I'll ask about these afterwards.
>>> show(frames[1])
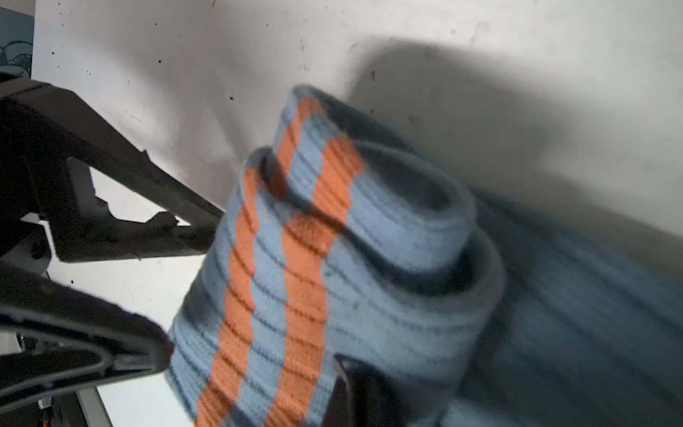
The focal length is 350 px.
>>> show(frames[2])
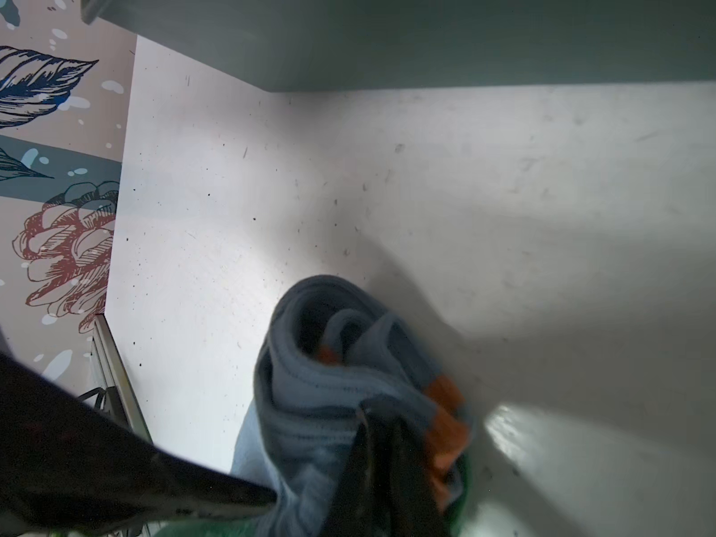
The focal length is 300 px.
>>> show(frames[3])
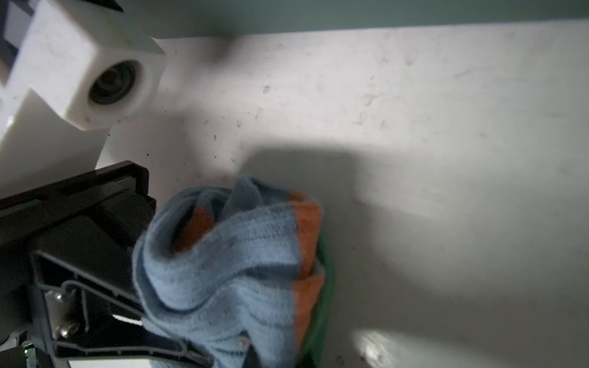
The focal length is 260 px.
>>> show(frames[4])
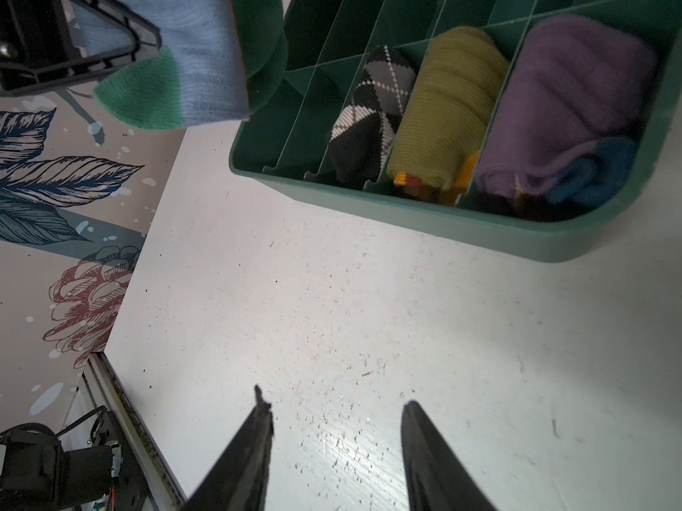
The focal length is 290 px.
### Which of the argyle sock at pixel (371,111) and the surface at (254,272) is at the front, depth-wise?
Looks like the argyle sock at pixel (371,111).

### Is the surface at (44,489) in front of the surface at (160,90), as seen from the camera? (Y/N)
N

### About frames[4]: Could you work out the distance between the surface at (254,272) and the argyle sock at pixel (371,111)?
About 23.1 centimetres, straight-line.

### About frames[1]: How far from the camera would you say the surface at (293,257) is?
Looks like 8.4 centimetres.

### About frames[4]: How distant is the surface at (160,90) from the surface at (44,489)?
Looks like 45.5 centimetres.

